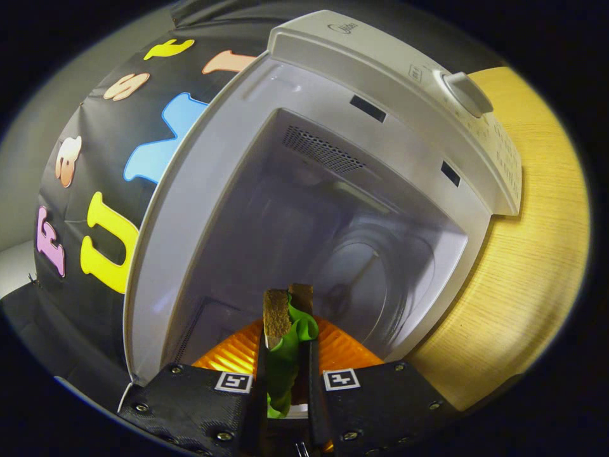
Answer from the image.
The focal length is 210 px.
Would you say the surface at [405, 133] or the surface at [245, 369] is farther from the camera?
The surface at [405, 133].
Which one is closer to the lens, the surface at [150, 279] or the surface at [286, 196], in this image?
The surface at [150, 279].
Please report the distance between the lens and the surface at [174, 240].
~9.1 cm.
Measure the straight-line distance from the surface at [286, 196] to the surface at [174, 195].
~29.2 cm.
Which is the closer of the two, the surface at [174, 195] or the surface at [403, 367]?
The surface at [403, 367].
